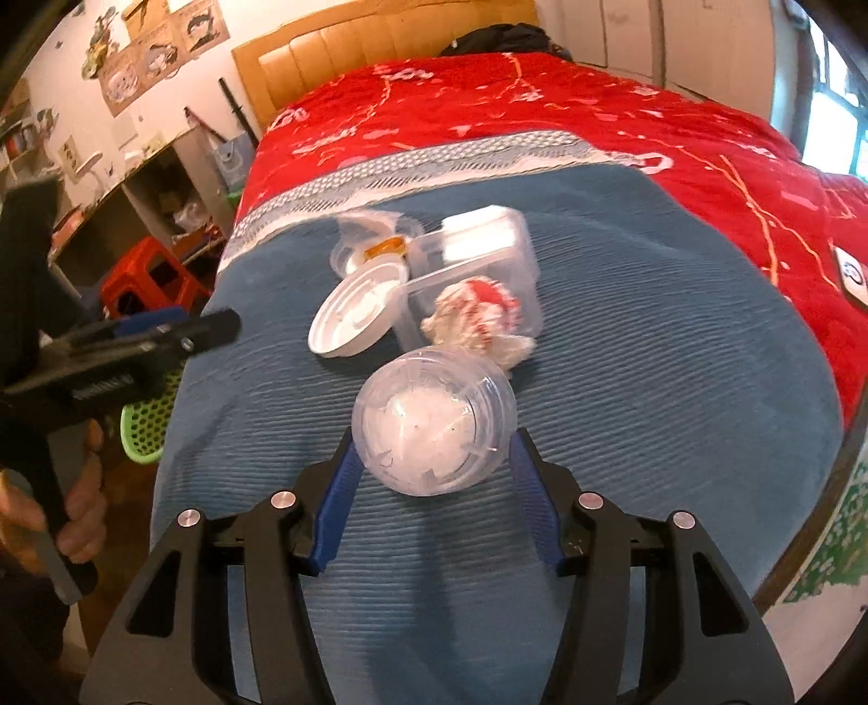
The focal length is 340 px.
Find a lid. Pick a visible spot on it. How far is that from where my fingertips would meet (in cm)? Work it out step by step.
Where the fingertips would meet: pixel (439, 442), depth ≈ 12.9 cm
Lid: pixel (357, 314), depth ≈ 25.0 cm
Forward = object depth - fingertip depth = 25.0 - 12.9 = 12.1 cm
Right of the fingertips ≈ -6.2 cm
Down from the fingertips ≈ -6.3 cm
Total distance = sqrt(forward^2 + right^2 + down^2) = sqrt(12.1^2 + (-6.2)^2 + (-6.3)^2) = 15.0 cm
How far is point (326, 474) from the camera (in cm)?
8.5
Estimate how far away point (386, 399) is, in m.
0.12
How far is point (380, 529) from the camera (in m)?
0.16
